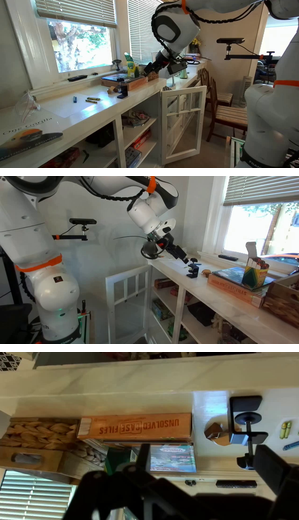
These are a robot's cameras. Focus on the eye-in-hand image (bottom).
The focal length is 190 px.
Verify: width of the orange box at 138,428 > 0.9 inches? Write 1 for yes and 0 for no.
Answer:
1
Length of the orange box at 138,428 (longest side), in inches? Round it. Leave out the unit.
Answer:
10
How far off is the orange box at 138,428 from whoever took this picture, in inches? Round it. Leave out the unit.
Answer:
16
